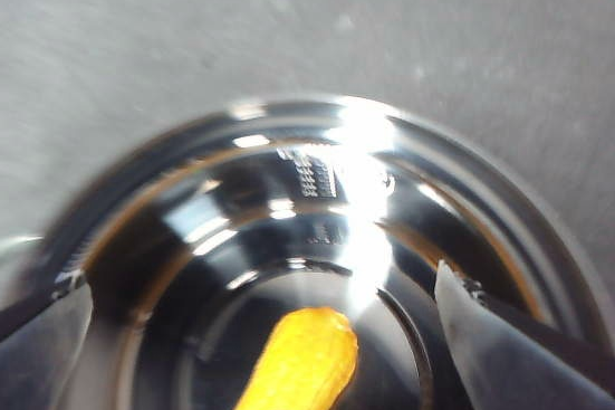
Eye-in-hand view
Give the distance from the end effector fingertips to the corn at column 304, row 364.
approximately 109 millimetres
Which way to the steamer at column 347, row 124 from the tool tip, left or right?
right
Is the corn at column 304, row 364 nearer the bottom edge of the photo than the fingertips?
yes
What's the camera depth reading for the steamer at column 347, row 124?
approximately 222 millimetres
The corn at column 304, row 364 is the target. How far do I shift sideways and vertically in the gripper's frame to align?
right: 17 millimetres and down: 84 millimetres
